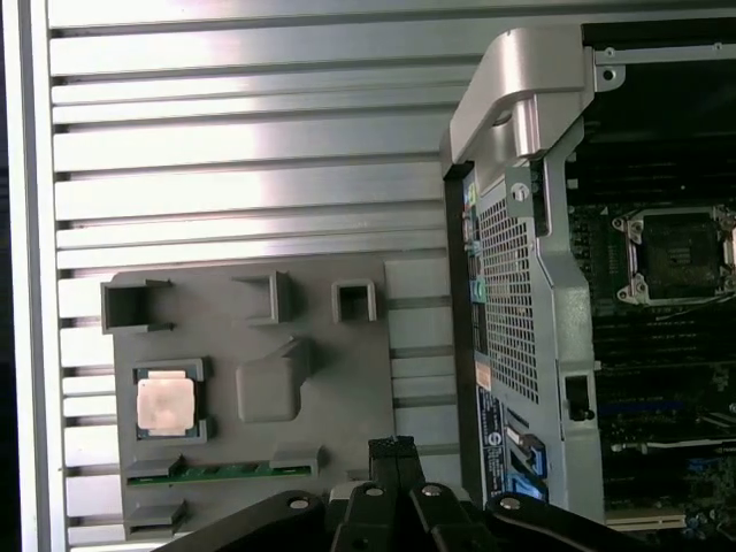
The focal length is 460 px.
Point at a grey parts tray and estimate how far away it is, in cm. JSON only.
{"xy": [254, 391], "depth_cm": 22.2}
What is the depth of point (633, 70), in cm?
21.2
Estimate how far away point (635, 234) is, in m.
0.350
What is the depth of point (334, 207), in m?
0.373
